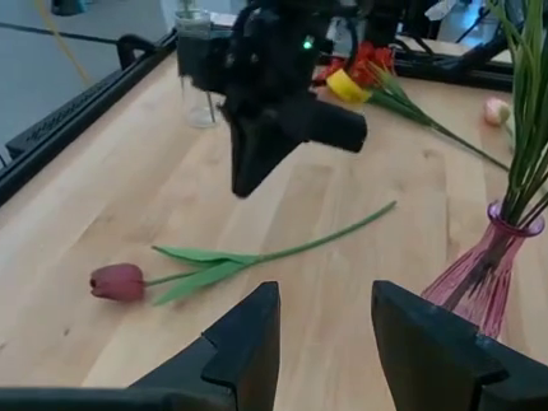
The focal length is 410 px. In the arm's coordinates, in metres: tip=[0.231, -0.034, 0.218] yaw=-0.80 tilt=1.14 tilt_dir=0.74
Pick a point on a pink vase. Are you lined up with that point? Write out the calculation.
Pink vase: at (469, 288)
Going straight down, the gripper lands: below the picture
Offset right in the picture ~ 0.140 m
Offset up in the picture ~ 0.130 m
Picture right, in the arm's axes = (cos(yaw), sin(yaw)) = (cos(-0.80), sin(-0.80)) = (0.697, -0.717)
Picture up, in the arm's axes = (-sin(yaw), cos(yaw)) = (0.717, 0.697)
Move = offset right * picture right + offset up * picture up = 0.140 * (0.697, -0.717) + 0.130 * (0.717, 0.697) = (0.191, -0.010) m
New position = tip + move = (0.231, -0.034) + (0.191, -0.010) = (0.422, -0.044) m
Distance to move = sqrt(0.191**2 + (-0.010)**2) = 0.191 m
Lined up (within 0.02 m)? 0.191 >= 0.02, so no
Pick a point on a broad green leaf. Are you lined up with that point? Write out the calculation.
Broad green leaf: at (226, 269)
Going straight down, the gripper lands: below the picture
Offset right in the picture ~ -0.055 m
Offset up in the picture ~ 0.203 m
Picture right, in the arm's axes = (cos(yaw), sin(yaw)) = (cos(-0.80), sin(-0.80)) = (0.697, -0.717)
Picture up, in the arm's axes = (-sin(yaw), cos(yaw)) = (0.717, 0.697)
Move = offset right * picture right + offset up * picture up = -0.055 * (0.697, -0.717) + 0.203 * (0.717, 0.697) = (0.107, 0.181) m
New position = tip + move = (0.231, -0.034) + (0.107, 0.181) = (0.338, 0.147) m
Distance to move = sqrt(0.107**2 + 0.181**2) = 0.210 m
Lined up (within 0.02 m)? 0.210 >= 0.02, so no
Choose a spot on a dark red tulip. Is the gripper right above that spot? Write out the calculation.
Dark red tulip: at (116, 281)
Going straight down, the gripper lands: below the picture
Offset right in the picture ~ -0.151 m
Offset up in the picture ~ 0.170 m
Picture right, in the arm's axes = (cos(yaw), sin(yaw)) = (cos(-0.80), sin(-0.80)) = (0.697, -0.717)
Picture up, in the arm's axes = (-sin(yaw), cos(yaw)) = (0.717, 0.697)
Move = offset right * picture right + offset up * picture up = -0.151 * (0.697, -0.717) + 0.170 * (0.717, 0.697) = (0.017, 0.227) m
New position = tip + move = (0.231, -0.034) + (0.017, 0.227) = (0.248, 0.193) m
Distance to move = sqrt(0.017**2 + 0.227**2) = 0.228 m
Lined up (within 0.02 m)? 0.228 >= 0.02, so no
